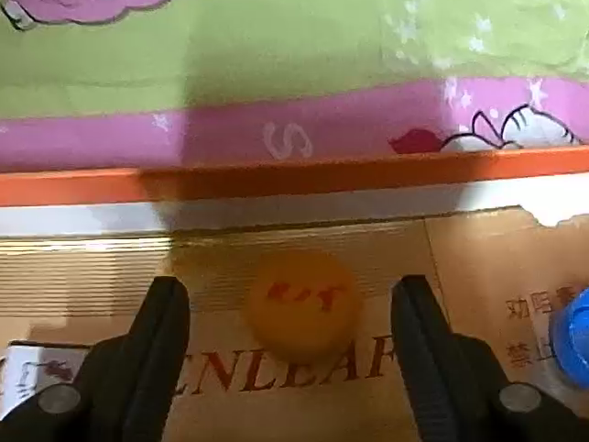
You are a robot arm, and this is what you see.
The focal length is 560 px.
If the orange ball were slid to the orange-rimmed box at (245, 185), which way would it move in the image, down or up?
Up

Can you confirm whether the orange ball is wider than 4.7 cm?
No

